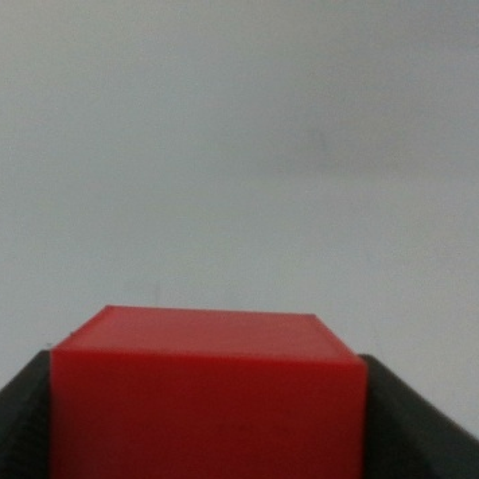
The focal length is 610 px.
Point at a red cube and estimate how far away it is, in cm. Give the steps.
Location: (209, 397)
Opposite edges: (51, 395), (365, 395)
Size in the image = 365 - 51 = 314 px
Physical size ~ 5.2 cm
Distance = focal length * physical size / size in the image = 610 * 5.2 / 314 = 10.1 cm
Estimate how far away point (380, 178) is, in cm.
28.2
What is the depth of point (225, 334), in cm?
16.4
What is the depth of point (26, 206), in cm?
26.6
